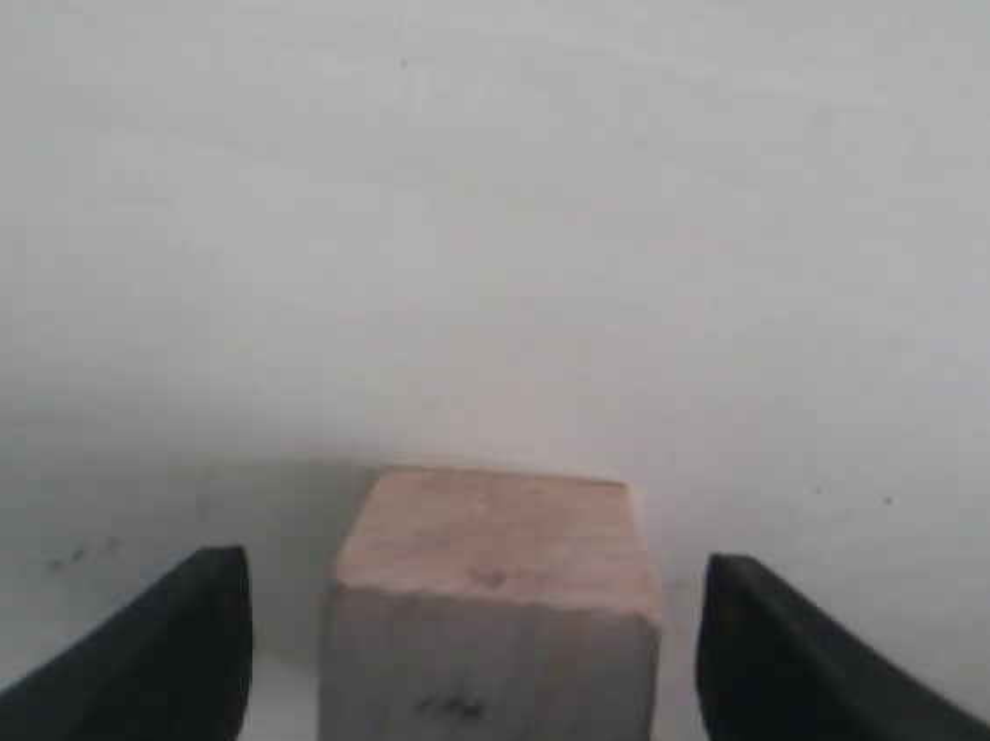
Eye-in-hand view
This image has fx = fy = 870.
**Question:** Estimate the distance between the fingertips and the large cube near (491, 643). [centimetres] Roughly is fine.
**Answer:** approx. 2 cm

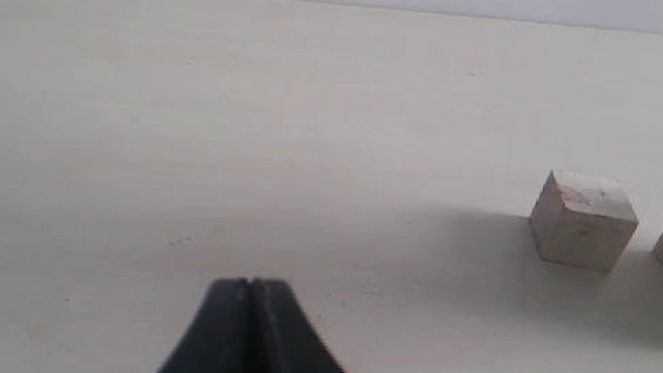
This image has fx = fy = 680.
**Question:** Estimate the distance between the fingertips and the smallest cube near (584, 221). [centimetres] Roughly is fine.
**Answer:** approx. 32 cm

